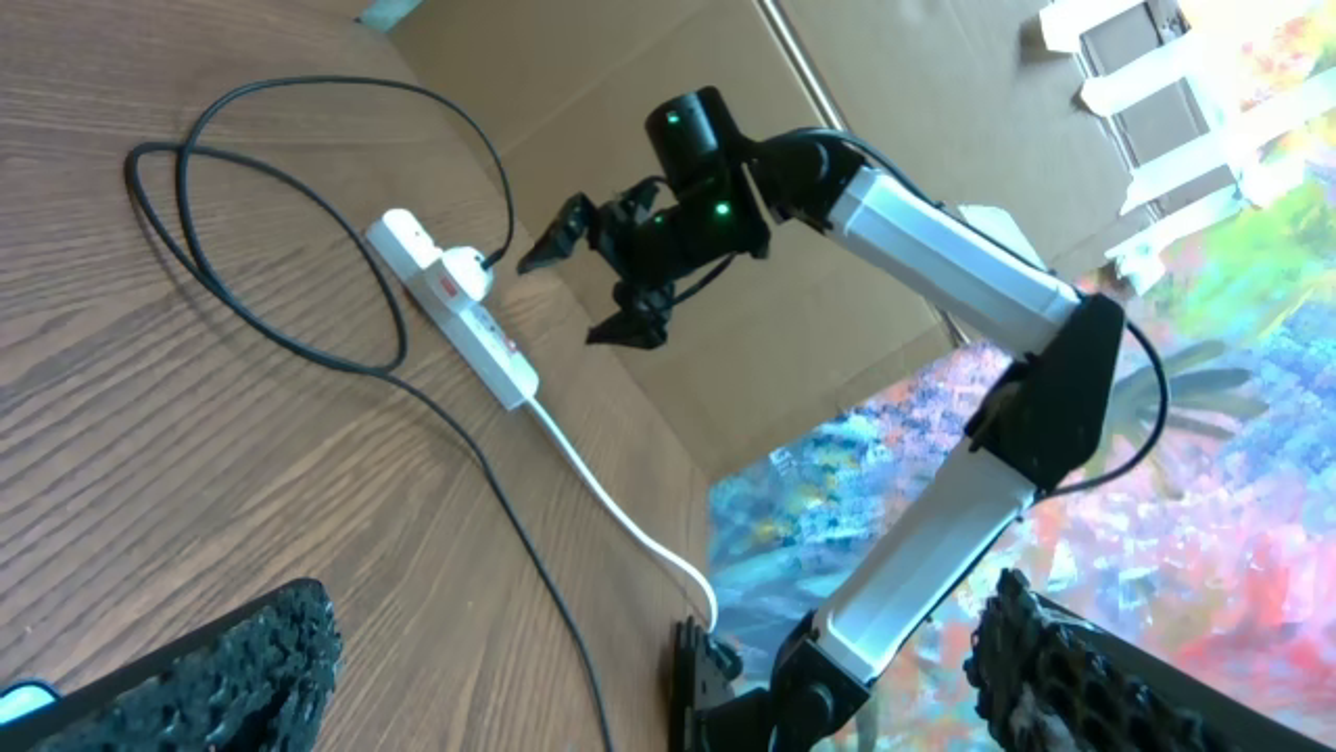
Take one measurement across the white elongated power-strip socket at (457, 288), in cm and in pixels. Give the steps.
Actual span ≈ 20.3 cm
Edge pixels: (392, 210), (538, 385)
Apparent span = sqrt((538 - 392)^2 + (385 - 210)^2) = 228 px
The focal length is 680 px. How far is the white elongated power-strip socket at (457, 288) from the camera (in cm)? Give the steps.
Distance from the camera = focal length * actual span / apparent span = 680 * 20.3 / 228 = 60.5 cm
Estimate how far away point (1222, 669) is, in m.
1.19
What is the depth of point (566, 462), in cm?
68.5
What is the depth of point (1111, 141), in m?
0.89
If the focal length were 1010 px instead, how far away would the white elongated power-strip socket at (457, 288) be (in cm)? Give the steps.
Distance from the camera = focal length * actual span / apparent span = 1010 * 20.3 / 228 = 89.9 cm
